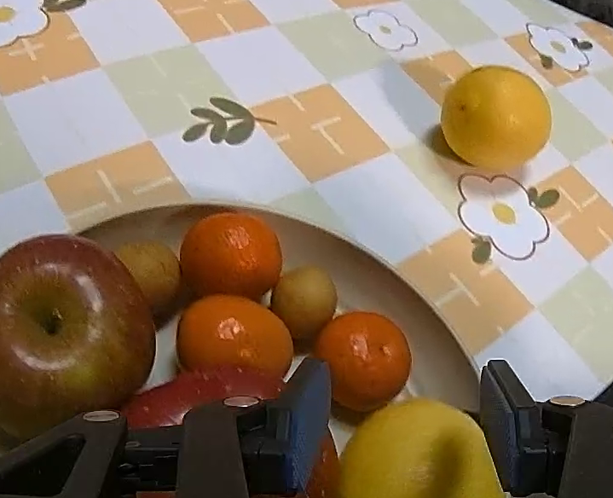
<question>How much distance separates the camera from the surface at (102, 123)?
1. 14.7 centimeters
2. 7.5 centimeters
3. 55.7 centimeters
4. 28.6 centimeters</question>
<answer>4.</answer>
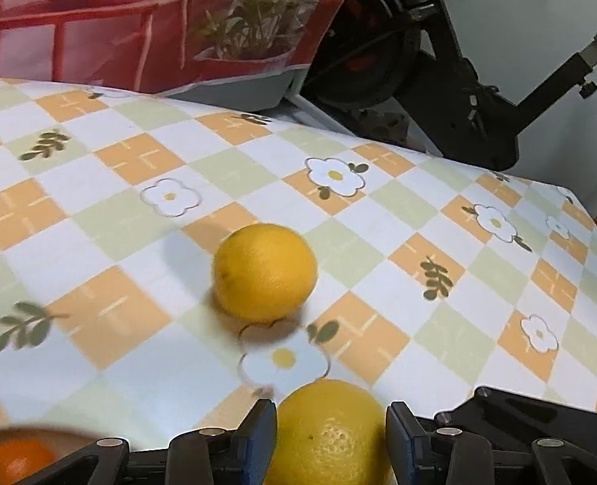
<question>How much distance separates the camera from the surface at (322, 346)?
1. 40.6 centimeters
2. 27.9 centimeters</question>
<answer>2.</answer>
